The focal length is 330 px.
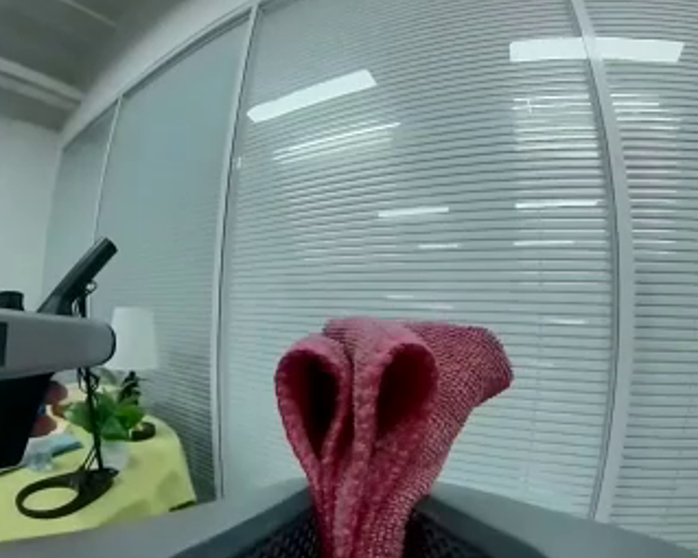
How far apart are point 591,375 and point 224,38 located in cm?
173.7

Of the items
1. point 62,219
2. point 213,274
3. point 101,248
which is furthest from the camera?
point 62,219

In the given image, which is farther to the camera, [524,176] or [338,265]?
[338,265]

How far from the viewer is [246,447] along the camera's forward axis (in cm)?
97.5

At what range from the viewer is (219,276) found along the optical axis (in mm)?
1050

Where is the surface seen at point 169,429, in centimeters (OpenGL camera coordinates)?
(-62.5, -51.1, -99.6)

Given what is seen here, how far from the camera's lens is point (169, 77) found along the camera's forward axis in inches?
54.41

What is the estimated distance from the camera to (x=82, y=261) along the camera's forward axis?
1.844ft

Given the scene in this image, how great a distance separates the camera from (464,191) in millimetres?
739

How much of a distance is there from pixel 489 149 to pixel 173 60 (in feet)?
5.177

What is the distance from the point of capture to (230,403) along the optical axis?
1.015 meters

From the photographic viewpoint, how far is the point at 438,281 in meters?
0.753

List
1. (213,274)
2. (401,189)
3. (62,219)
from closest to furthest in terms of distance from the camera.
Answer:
(401,189)
(213,274)
(62,219)

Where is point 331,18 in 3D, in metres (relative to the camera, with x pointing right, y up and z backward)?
(-0.065, 0.874, -0.962)

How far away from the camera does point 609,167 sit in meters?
0.592

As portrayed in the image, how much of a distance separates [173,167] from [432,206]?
1.073 m

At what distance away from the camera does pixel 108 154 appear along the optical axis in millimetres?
1618

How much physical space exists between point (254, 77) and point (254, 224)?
0.563 m

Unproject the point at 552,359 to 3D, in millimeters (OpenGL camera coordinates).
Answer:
(439, -170, -627)

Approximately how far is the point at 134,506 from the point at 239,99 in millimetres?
1250

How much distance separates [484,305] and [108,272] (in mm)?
1684

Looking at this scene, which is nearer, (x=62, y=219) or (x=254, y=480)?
(x=254, y=480)
